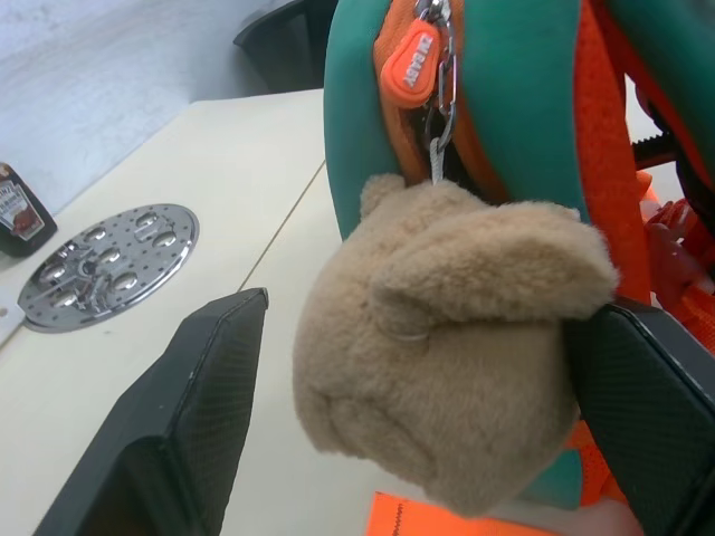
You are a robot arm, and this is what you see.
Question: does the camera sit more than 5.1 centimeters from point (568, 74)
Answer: yes

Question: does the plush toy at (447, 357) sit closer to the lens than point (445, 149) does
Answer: yes

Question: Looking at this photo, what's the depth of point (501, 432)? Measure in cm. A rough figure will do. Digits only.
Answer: 8

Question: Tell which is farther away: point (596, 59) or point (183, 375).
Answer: point (596, 59)

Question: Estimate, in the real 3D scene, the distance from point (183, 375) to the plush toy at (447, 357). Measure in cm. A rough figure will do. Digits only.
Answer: 5

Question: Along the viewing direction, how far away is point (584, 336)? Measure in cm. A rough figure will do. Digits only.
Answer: 8

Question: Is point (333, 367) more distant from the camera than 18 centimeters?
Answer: no

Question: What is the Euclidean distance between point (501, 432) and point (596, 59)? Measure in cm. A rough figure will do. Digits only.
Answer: 8

